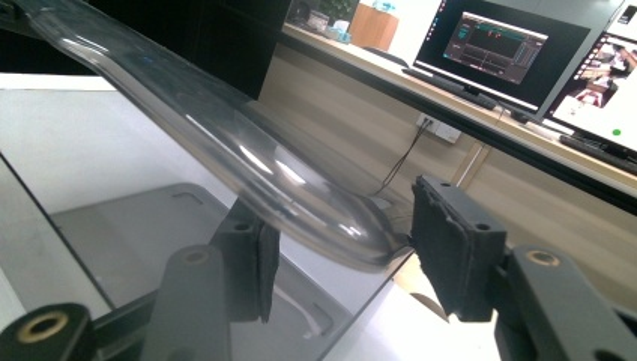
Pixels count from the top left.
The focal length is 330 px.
What's the distance from my viewpoint to the point at (x=272, y=62) in cm? Approx. 165 cm.
Tell me how far into the scene the point at (x=469, y=188) sits, measured from the camera. (Unit: cm) Approx. 131 cm.
Tell me how far into the scene the point at (x=80, y=109) sits, measured from the camera. (Unit: cm) Approx. 22 cm.
Seen from the camera, which is farther off, the point at (x=451, y=301) or the point at (x=332, y=33)? The point at (x=332, y=33).
How far into the scene is the point at (x=464, y=17), counting from the camera in cm? Approx. 147 cm.
